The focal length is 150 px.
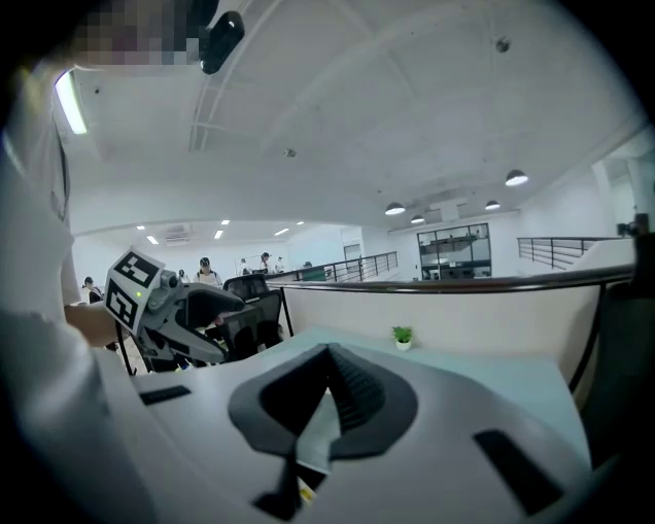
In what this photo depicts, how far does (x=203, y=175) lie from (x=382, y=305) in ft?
10.83

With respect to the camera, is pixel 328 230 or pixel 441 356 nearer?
pixel 441 356

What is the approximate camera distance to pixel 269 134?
2.25 m

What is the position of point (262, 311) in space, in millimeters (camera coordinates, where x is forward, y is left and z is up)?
(1061, 479, -361)

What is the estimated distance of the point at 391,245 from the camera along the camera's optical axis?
663.8 centimetres

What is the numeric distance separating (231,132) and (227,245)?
4.66m

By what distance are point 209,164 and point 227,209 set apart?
2.935ft

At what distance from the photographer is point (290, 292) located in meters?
1.21

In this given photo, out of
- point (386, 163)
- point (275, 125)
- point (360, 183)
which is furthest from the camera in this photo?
point (360, 183)

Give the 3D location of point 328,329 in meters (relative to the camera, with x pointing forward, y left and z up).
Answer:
(0.919, -0.003, -0.423)

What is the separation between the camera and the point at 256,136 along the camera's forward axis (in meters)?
2.21

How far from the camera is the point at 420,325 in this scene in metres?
0.57

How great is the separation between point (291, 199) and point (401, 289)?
334.8 centimetres

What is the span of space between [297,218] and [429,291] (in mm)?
3443

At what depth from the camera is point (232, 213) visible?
263.7 centimetres

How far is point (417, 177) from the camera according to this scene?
3.92 m

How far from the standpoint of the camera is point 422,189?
4.61 metres

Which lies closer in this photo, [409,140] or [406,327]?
[406,327]

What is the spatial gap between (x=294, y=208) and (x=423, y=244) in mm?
5630

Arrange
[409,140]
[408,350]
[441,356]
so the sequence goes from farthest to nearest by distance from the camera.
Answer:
[409,140], [408,350], [441,356]

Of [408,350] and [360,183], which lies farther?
[360,183]

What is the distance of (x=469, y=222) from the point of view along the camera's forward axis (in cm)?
473.8

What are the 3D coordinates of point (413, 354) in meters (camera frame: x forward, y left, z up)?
(0.525, -0.348, -0.376)
